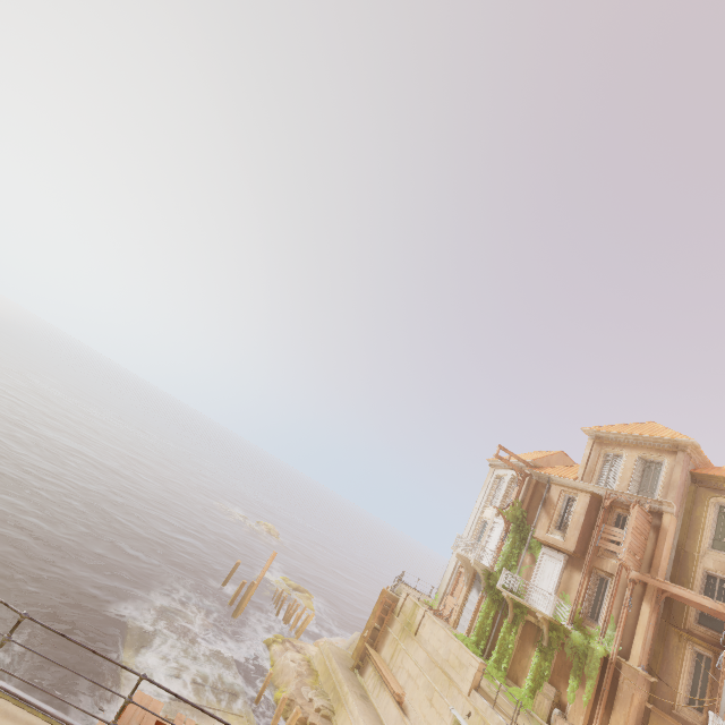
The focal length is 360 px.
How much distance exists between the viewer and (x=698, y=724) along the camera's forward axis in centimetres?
1631

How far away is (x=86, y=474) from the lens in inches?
1693

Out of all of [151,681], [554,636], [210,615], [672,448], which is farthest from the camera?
[210,615]

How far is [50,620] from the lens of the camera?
19.1 m

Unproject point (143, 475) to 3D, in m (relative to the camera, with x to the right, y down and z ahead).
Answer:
(-34.39, 17.68, 56.88)

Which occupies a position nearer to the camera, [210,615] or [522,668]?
[522,668]

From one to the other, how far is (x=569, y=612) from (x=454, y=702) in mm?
8406

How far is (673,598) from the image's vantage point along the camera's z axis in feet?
61.6

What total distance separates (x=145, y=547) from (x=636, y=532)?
38.2 meters

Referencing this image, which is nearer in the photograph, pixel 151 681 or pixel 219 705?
pixel 151 681

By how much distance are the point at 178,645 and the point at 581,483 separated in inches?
1070

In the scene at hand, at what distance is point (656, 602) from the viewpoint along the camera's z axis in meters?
18.4

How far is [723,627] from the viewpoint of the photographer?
17625mm

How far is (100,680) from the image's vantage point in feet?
55.6

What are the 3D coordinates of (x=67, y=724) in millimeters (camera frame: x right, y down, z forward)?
(-4735, 5807, 5816)

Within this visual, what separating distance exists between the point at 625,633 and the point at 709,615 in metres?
4.12

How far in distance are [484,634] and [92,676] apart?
2152 centimetres

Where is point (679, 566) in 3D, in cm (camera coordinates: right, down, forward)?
(1722, 1112, 1972)

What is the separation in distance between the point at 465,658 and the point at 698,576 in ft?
43.0

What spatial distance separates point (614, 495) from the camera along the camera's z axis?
888 inches

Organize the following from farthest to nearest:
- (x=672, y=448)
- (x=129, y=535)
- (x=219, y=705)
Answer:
(x=129, y=535), (x=672, y=448), (x=219, y=705)

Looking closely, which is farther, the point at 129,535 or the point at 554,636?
the point at 129,535

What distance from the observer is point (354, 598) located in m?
58.2
